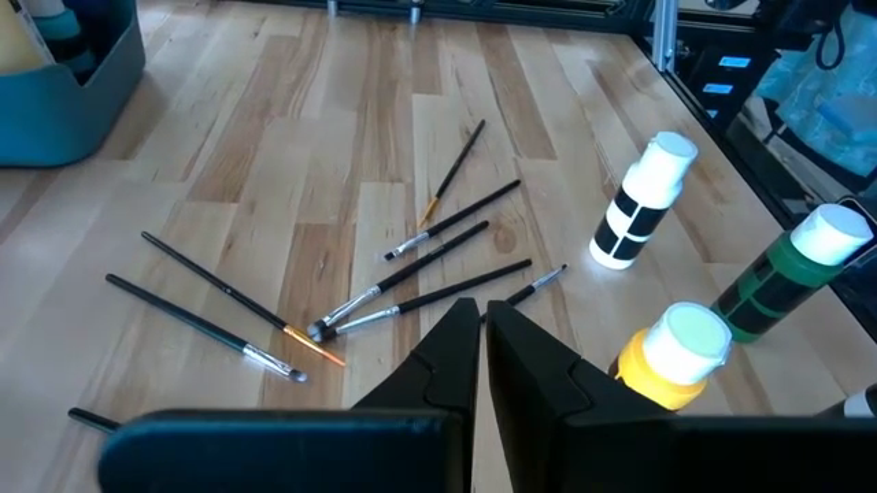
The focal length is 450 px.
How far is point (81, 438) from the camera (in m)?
0.211
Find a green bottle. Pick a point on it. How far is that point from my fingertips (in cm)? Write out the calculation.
Where the fingertips would meet: at (482, 327), depth ≈ 11.0 cm
Green bottle: at (799, 264), depth ≈ 24.1 cm
Forward = object depth - fingertip depth = 24.1 - 11.0 = 13.1 cm
Right of the fingertips ≈ 18.7 cm
Down from the fingertips ≈ -1.1 cm
Total distance = sqrt(forward^2 + right^2 + down^2) = sqrt(13.1^2 + 18.7^2 + (-1.1)^2) = 22.9 cm
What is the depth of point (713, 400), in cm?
26.1
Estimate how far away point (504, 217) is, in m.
0.348
